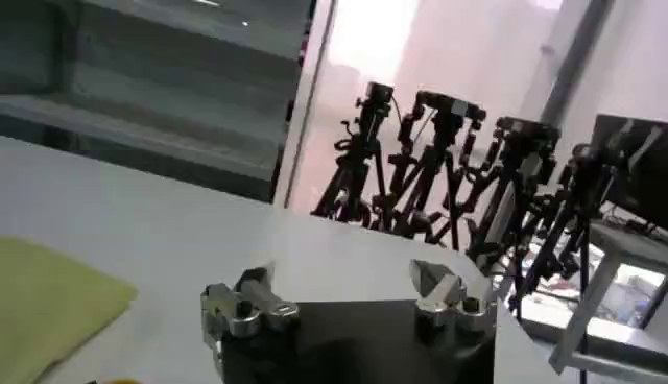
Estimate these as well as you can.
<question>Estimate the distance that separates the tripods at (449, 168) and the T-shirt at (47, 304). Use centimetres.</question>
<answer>That's roughly 116.7 centimetres.</answer>
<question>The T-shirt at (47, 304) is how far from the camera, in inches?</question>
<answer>That's 11.2 inches.</answer>
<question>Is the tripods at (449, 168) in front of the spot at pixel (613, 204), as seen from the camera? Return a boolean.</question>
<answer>true</answer>
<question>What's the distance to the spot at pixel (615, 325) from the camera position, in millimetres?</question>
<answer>I'd say 2008 millimetres.</answer>
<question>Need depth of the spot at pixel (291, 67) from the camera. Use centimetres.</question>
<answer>That's 132.1 centimetres.</answer>
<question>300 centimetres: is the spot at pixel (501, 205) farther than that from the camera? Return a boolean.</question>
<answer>false</answer>
